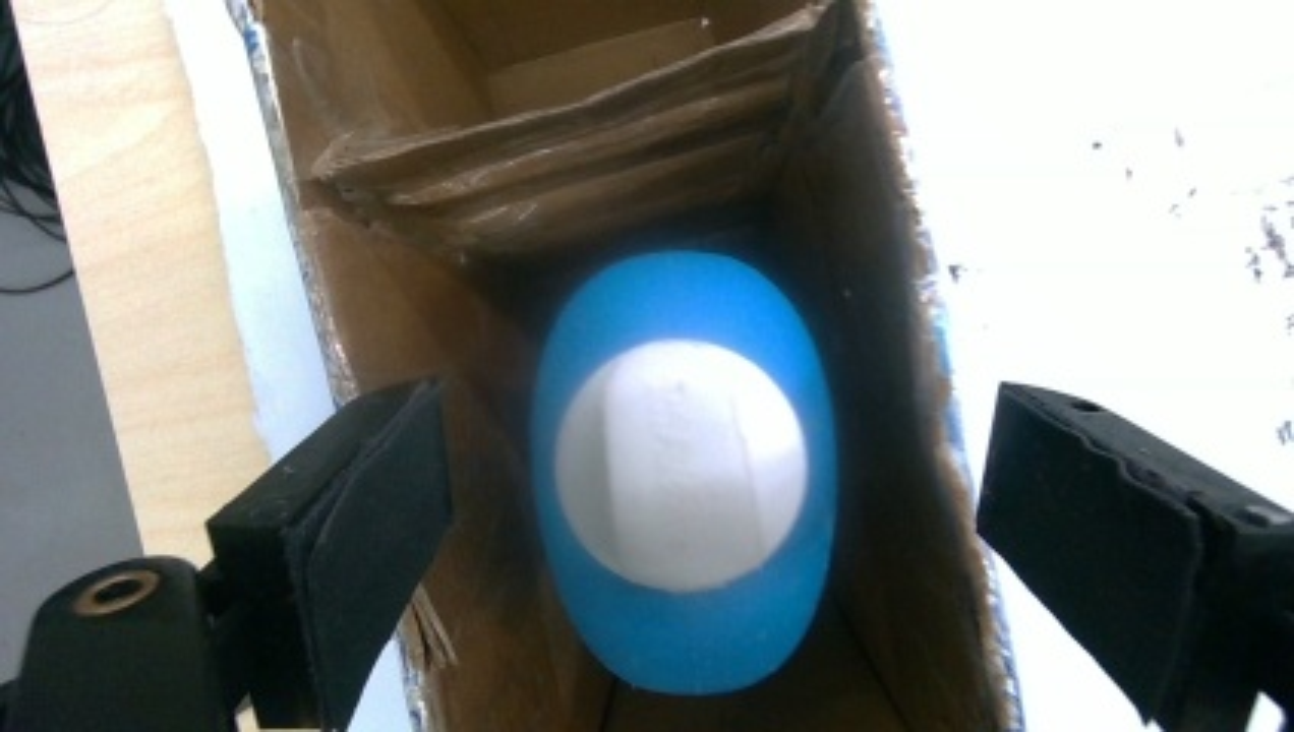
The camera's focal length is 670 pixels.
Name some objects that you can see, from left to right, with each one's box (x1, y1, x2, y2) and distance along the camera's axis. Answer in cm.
brown cardboard box: [256, 0, 1010, 732]; 13.9 cm
blue oval container: [531, 250, 836, 695]; 11.1 cm

